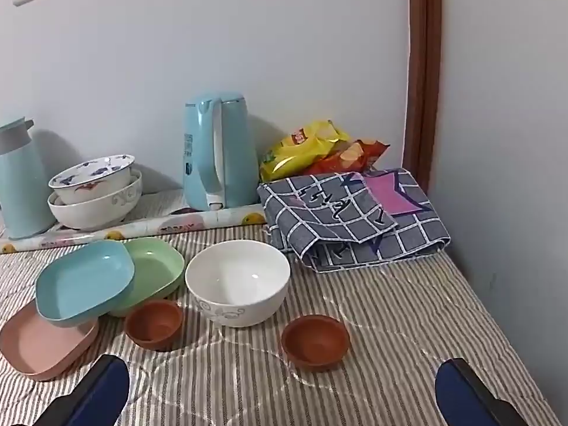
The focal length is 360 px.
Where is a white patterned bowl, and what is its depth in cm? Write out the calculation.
Position in the image: (238, 280)
Endpoints: (186, 283), (288, 283)
Apparent size = 288 - 186 = 102 px
Physical size ≈ 11.8 cm
Depth = focal length * physical size / apparent size = 360 * 11.8 / 102 = 41.6 cm
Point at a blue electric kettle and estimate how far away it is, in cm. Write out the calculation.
Position in the image: (221, 166)
Endpoints: (184, 151), (255, 151)
Apparent size = 255 - 184 = 71 px
Physical size ≈ 12.5 cm
Depth = focal length * physical size / apparent size = 360 * 12.5 / 71 = 63.4 cm
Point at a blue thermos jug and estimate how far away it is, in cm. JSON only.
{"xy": [19, 179], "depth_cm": 55.5}
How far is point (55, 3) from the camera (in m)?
0.481
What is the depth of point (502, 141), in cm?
49.3
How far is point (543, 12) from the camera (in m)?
0.310
